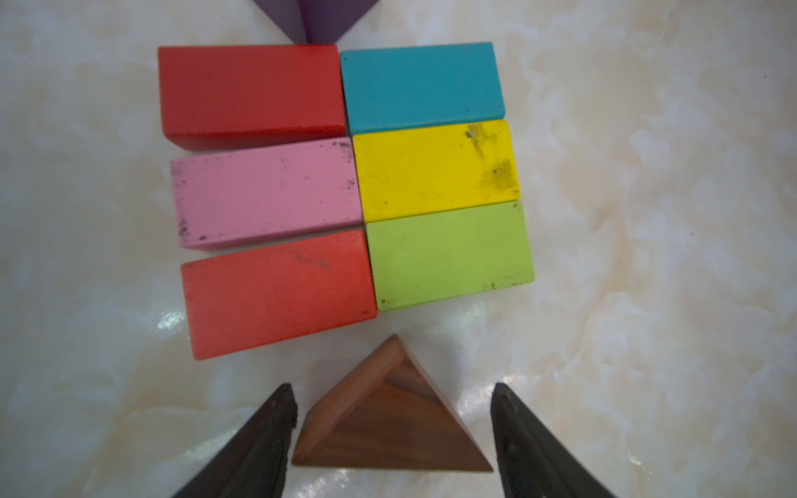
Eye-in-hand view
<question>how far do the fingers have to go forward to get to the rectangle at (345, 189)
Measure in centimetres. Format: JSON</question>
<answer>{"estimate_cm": 3.1}</answer>
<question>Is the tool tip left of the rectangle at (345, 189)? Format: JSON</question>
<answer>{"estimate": false}</answer>
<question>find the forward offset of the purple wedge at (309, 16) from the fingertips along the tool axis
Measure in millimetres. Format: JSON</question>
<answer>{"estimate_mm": 55}</answer>
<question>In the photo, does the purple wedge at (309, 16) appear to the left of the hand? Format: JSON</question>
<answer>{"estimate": true}</answer>
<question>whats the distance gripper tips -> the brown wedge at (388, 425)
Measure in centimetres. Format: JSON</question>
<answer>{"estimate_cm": 1.4}</answer>
